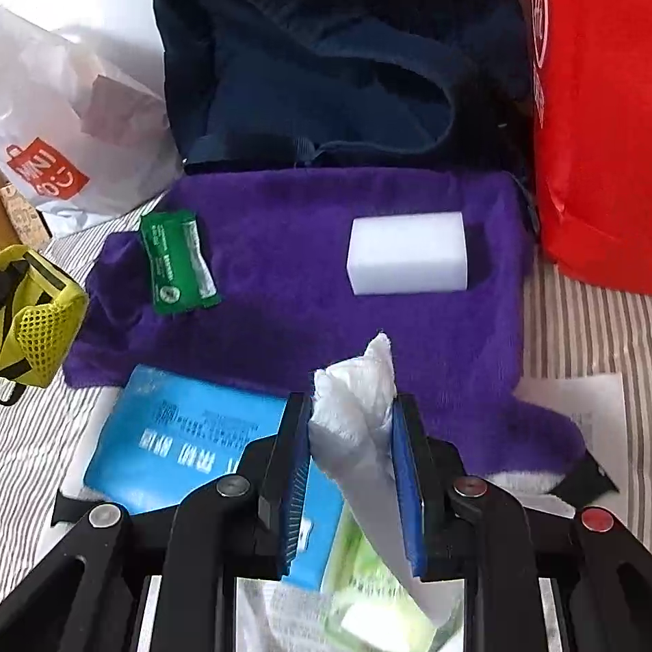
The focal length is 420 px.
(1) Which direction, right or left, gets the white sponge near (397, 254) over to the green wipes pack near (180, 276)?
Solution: Left.
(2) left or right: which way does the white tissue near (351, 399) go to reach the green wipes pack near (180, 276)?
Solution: Left.
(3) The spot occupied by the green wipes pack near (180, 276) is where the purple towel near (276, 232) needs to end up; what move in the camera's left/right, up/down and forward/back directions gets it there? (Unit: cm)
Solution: 7.8 centimeters left, 3.8 centimeters down, 2.6 centimeters back.
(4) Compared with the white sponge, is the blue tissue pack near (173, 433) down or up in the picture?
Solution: Down.
